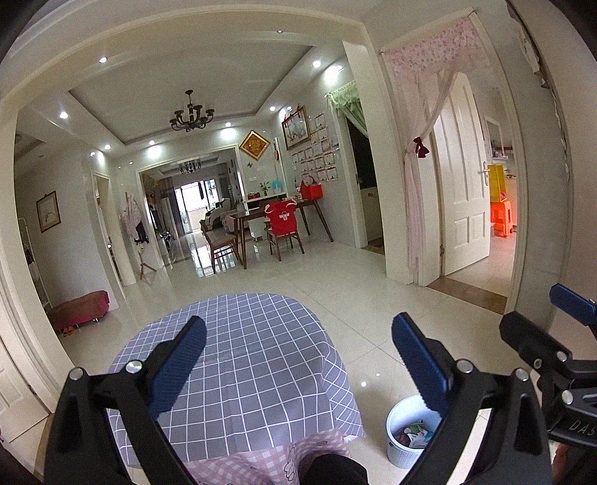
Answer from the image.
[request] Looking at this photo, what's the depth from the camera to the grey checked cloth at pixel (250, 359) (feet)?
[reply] Roughly 1.4ft.
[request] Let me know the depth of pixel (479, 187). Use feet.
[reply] Roughly 5.7ft.
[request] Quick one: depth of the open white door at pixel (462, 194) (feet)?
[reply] Roughly 5.6ft.
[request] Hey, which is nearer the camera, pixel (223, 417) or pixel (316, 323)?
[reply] Pixel (223, 417).
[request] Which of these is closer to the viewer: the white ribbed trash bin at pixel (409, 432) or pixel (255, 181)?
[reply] The white ribbed trash bin at pixel (409, 432).
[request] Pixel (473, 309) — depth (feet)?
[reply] Roughly 4.3ft.
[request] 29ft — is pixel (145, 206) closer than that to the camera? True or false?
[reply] True.
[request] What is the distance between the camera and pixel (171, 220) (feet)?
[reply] Roughly 15.8ft.
